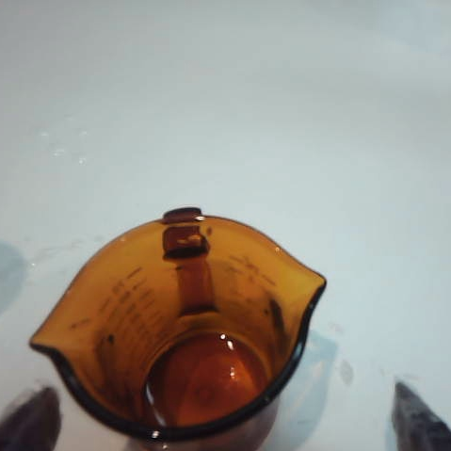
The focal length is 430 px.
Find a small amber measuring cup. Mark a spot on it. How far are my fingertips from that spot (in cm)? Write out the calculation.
Where the fingertips would meet: pixel (225, 391), depth ~ 9.6 cm
Small amber measuring cup: pixel (184, 320), depth ~ 15.1 cm
Forward = object depth - fingertip depth = 15.1 - 9.6 = 5.5 cm
Right of the fingertips ~ -2.0 cm
Down from the fingertips ~ -0.3 cm
Total distance = sqrt(forward**2 + right**2 + down**2) = sqrt(5.5**2 + (-2.0)**2 + (-0.3)**2) = 5.9 cm
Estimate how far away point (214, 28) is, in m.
0.319
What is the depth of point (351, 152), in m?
0.234
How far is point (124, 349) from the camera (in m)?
0.126
